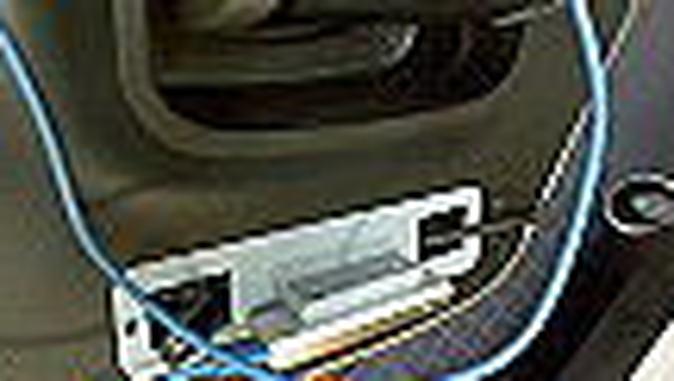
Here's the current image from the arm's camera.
Let me check the distance from the surface at (46, 46) to the surface at (84, 365).
[A] 7.8 centimetres
[B] 12.2 centimetres
[C] 19.2 centimetres
Answer: [B] 12.2 centimetres
Does the surface at (315, 290) sit beyond the 50 centimetres mark from the camera?
[A] No
[B] Yes
Answer: [A] No
I'd like the distance from the camera to the surface at (308, 221).
[A] 6.3 centimetres
[B] 12.9 centimetres
[C] 54.2 centimetres
[D] 26.5 centimetres
Answer: [D] 26.5 centimetres
Please tell me whether the surface at (90, 352) or the surface at (46, 46) is farther from the camera.
[A] the surface at (46, 46)
[B] the surface at (90, 352)
Answer: [B] the surface at (90, 352)
Which is nearest the camera out of the surface at (290, 84) and the surface at (84, 365)?
[A] the surface at (84, 365)
[B] the surface at (290, 84)
Answer: [A] the surface at (84, 365)
Give me the depth of the surface at (28, 9).
[A] 17.2 centimetres
[B] 29.1 centimetres
Answer: [A] 17.2 centimetres
I'd like to know the distance between the surface at (90, 352) and the surface at (290, 84).
[A] 8.0 centimetres
[B] 15.5 centimetres
Answer: [B] 15.5 centimetres
